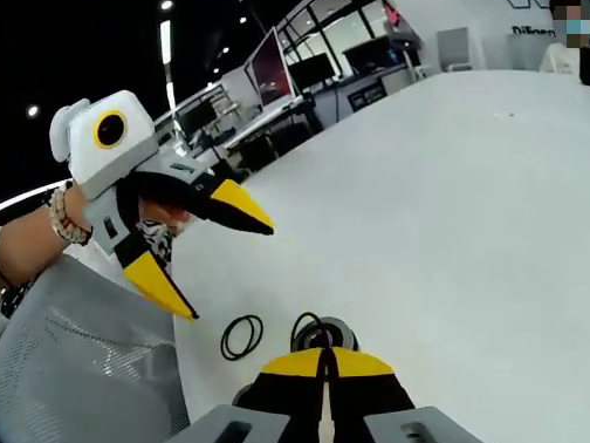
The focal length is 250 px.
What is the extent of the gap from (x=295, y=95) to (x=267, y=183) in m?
0.314

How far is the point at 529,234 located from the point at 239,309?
27.1 cm

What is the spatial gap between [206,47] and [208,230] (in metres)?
4.463

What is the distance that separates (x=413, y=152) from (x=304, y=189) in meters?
0.177

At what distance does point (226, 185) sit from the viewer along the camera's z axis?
6.79 inches

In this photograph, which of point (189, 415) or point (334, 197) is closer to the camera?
point (189, 415)

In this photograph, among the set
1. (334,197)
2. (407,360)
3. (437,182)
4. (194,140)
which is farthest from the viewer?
(194,140)

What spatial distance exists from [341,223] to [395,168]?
0.119m

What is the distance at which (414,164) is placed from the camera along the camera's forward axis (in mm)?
293

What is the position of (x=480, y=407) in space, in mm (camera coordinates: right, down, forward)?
(90, 97, 72)

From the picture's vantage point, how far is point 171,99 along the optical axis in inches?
169.05

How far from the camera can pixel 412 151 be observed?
325 mm

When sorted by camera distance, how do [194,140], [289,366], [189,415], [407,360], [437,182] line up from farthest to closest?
1. [194,140]
2. [437,182]
3. [189,415]
4. [407,360]
5. [289,366]

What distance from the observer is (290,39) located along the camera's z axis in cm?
359.5

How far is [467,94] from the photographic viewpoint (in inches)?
17.66

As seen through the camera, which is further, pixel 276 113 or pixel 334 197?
pixel 276 113

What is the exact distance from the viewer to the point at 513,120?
10.31 inches

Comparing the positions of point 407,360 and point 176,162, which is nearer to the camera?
point 407,360

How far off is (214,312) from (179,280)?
14.2cm

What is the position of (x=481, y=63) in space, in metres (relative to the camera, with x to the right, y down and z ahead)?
(1.487, -1.343, 1.298)

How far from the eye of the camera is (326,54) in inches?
95.09

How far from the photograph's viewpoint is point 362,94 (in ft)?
6.224

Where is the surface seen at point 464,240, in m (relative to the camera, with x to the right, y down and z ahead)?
(0.134, 0.015, 0.163)
